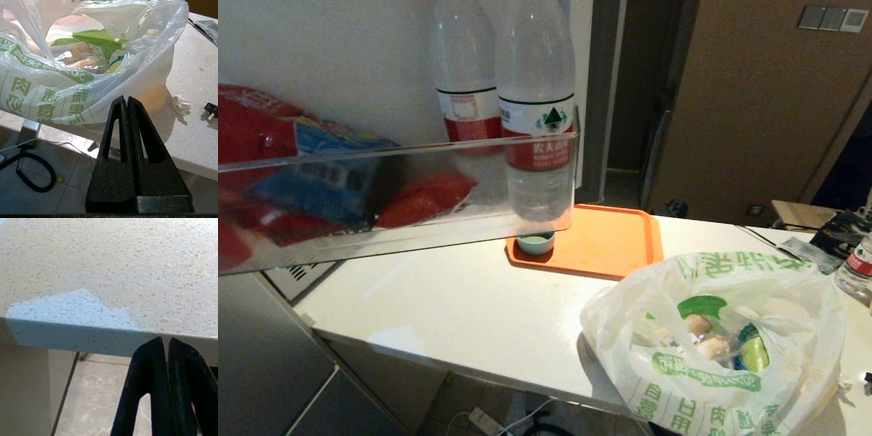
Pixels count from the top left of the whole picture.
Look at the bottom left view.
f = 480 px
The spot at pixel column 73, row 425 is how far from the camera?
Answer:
139.9 centimetres
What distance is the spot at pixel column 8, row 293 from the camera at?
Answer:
55.1 centimetres
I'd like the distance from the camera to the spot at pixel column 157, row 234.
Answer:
61.6 centimetres
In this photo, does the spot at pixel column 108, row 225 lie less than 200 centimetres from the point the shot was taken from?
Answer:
yes
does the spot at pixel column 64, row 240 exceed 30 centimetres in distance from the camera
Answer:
yes
